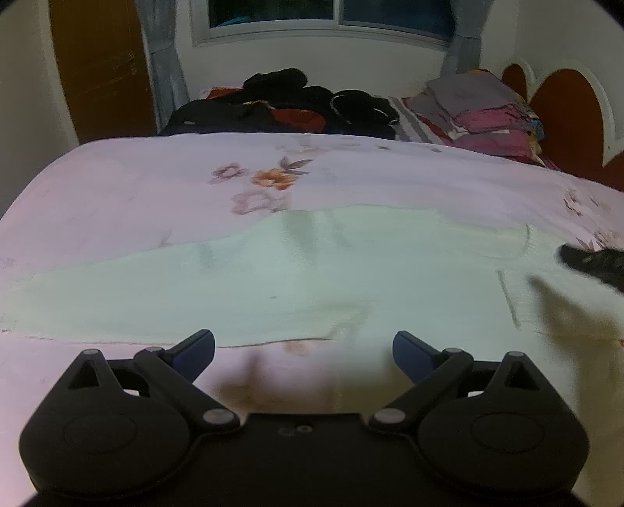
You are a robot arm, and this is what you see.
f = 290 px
- For this image, determine the depth of the bed @ (116, 184). Use cm. Tell me briefly.
- Roughly 36.2 cm.
- between the pale green garment @ (296, 273) and the spot at pixel (290, 397) which is further from camera
Tell me briefly.
- Probably the pale green garment @ (296, 273).
- Depth order question: does the spot at pixel (531, 268) come after the spot at pixel (348, 113) going away from the camera? (yes/no)
- no
- What's the range from the camera to the spot at pixel (452, 34), in cm? Tell me briefly.
- 123.6 cm.
- What distance is the spot at pixel (146, 373) from the camera at, in cm? Tell me briefly.
- Approximately 7.8 cm.
- How far back from the lens is the spot at pixel (508, 241), in cm? Tell me briefly.
- I'd say 29.5 cm.
